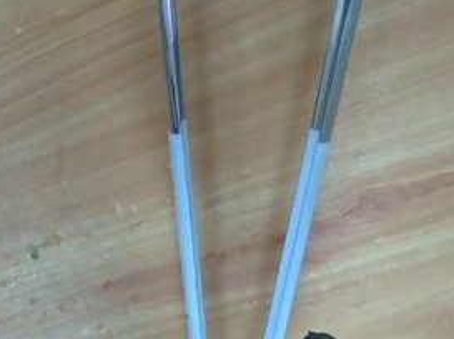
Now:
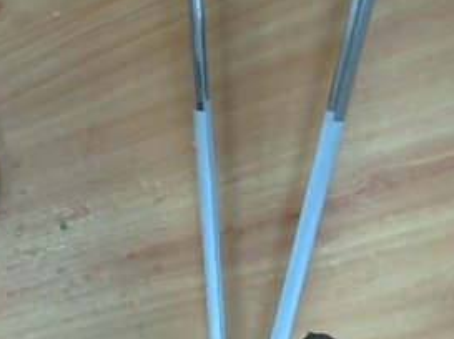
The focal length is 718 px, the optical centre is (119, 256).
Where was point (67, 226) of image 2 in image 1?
[38, 255]
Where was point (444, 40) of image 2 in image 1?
[434, 51]
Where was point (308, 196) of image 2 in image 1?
[294, 217]
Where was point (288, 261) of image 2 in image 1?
[274, 285]
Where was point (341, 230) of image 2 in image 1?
[329, 253]
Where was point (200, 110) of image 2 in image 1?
[175, 130]
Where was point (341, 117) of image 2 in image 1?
[327, 133]
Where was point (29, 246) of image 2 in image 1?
out of view
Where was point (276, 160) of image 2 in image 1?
[259, 181]
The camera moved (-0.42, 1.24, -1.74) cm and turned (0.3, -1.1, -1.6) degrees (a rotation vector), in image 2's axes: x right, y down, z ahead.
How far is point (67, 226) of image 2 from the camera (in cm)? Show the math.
Same point in image 1: (38, 255)
Lens distortion: small
Corrected for the turn = (38, 255) rotated by (-0.3, 1.1, 1.6) degrees = (52, 257)
Parallax in y = 257 - 226 = 31 px
Pixels from centre = 257 - 256 = 1 px
Depth = (focal length · move down - pixels from centre · move ahead) / parallax = (718 · 1.24 - 1 · (-1.74)) / 31 = (890.32 - (-1.74)) / 31 = 892.06 / 31 = 28.8 cm
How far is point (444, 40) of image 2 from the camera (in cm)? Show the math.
Same point in image 1: (434, 51)
Lens distortion: small
Corrected for the turn = (434, 51) rotated by (-0.3, 1.1, 1.6) degrees = (456, 62)
Parallax in y = 62 - 40 = 22 px
Pixels from centre = 62 - 256 = -194 px
Depth = (focal length · move down - pixels from centre · move ahead) / parallax = (718 · 1.24 - (-194) · (-1.74)) / 22 = (890.32 - 337.56) / 22 = 552.76 / 22 = 25.1 cm
